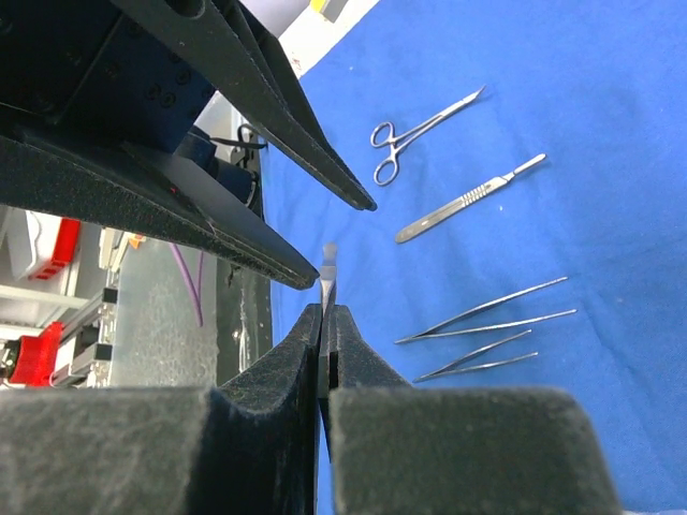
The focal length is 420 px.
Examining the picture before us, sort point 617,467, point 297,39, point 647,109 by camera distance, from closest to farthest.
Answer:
point 617,467, point 647,109, point 297,39

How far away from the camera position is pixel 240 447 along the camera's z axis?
0.123ft

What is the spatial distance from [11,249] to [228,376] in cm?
230.6

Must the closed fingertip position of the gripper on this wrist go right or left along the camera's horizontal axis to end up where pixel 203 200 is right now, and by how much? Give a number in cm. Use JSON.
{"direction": "left", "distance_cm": 3.8}

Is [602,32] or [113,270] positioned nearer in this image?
[602,32]

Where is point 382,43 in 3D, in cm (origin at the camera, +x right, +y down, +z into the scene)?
(3.9, -22.8, 44.3)

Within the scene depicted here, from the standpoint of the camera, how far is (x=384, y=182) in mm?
388

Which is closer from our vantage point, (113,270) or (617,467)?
(617,467)

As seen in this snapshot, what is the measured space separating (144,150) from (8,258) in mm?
2618

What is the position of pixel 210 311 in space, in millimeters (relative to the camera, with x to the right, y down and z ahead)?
(-181, 70, 567)

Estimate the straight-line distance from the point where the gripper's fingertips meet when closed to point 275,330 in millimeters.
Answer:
323

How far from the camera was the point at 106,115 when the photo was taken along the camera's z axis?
0.432 ft

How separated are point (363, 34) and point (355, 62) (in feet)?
0.114

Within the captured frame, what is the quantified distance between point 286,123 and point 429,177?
251mm

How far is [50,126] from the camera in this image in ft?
0.349

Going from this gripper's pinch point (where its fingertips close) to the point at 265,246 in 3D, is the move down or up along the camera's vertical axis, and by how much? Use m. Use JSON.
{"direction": "up", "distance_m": 0.023}

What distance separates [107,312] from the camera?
85.1cm

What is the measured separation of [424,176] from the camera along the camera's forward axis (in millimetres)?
356

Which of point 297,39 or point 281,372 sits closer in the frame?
point 281,372

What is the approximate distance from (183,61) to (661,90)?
0.267 metres

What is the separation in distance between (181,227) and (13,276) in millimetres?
2486

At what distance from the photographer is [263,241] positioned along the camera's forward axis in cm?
14.0

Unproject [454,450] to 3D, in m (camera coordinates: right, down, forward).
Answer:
(0.008, 0.014, 0.031)

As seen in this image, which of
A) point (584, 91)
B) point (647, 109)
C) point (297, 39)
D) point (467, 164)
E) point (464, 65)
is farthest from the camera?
point (297, 39)

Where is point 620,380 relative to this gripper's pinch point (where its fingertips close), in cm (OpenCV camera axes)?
(15.6, 4.7, 7.7)

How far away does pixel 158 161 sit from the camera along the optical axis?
13.1 cm

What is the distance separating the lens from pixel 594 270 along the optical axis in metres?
0.249
